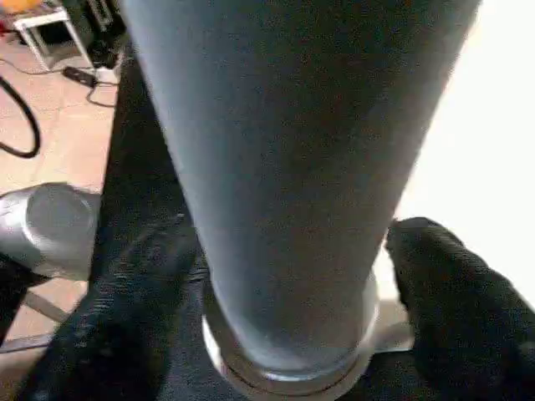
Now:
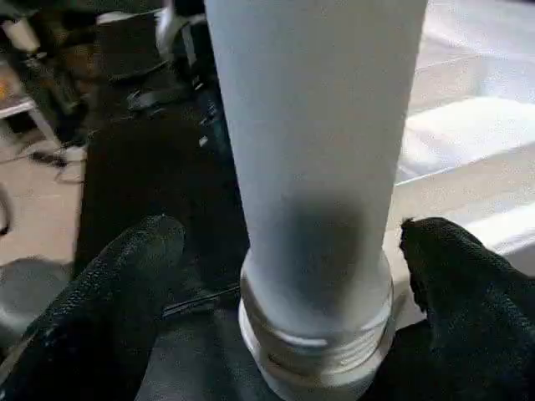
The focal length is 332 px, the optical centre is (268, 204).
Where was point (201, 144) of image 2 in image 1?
hidden
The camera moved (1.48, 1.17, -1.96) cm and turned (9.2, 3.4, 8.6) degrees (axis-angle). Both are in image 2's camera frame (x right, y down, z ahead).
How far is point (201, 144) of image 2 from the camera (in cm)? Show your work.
In image 1: hidden, so can't triangulate
Depth ≈ 33.5 cm
